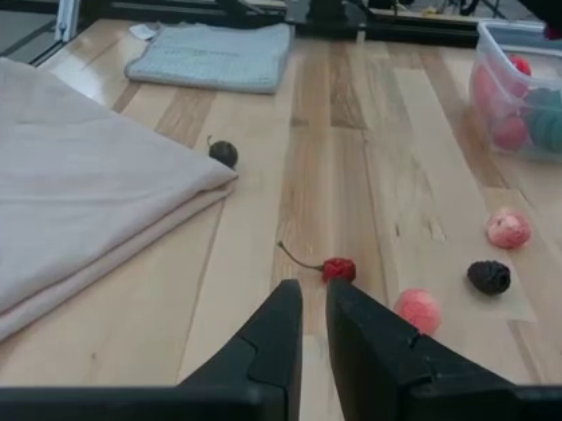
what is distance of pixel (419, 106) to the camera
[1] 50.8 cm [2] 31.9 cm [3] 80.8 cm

[1] 50.8 cm

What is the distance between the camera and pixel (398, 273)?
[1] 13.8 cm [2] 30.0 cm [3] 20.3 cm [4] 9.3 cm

[2] 30.0 cm

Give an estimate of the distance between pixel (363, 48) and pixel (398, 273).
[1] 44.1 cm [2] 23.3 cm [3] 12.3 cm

[1] 44.1 cm

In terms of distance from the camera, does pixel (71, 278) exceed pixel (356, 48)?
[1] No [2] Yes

[1] No

